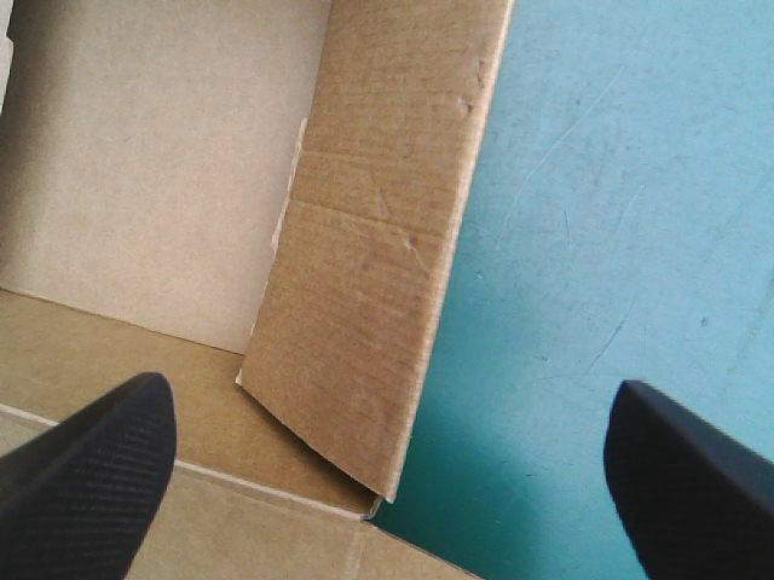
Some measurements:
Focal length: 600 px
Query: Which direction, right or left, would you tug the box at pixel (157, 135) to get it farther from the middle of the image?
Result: left
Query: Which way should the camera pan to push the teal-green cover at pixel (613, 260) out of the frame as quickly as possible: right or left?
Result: left
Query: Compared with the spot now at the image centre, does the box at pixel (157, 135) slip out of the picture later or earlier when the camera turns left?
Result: later
